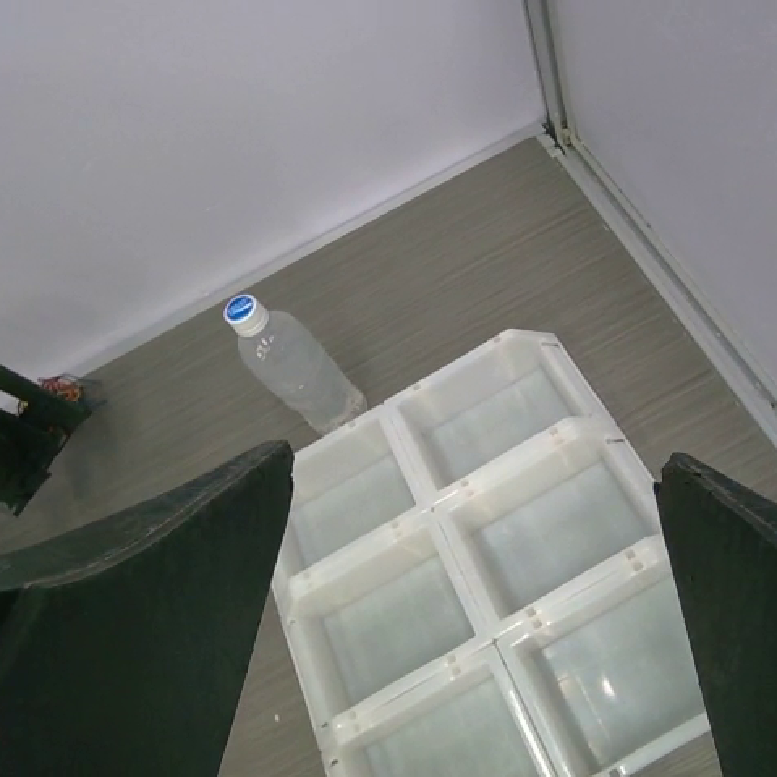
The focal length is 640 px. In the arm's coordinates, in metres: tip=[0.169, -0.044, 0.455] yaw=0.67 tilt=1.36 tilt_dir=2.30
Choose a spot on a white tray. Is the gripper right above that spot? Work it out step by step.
White tray: at (601, 662)
Going straight down, the gripper lands at: (622, 645)
Offset right in the picture ≈ -0.018 m
Offset up in the picture ≈ -0.013 m
Picture right, in the arm's axes = (cos(yaw), sin(yaw)) = (cos(0.67), sin(0.67)) = (0.784, 0.621)
Picture up, in the arm's axes = (-sin(yaw), cos(yaw)) = (-0.621, 0.784)
Move = offset right * picture right + offset up * picture up = -0.018 * (0.784, 0.621) + (-0.013) * (-0.621, 0.784) = (-0.006, -0.021) m
Goal = tip + move = (0.169, -0.044) + (-0.006, -0.021) = (0.163, -0.065) m
Distance to move = sqrt((-0.006)^2 + (-0.021)^2) = 0.022 m
Lined up (within 0.02 m)? 0.022 >= 0.02, so no
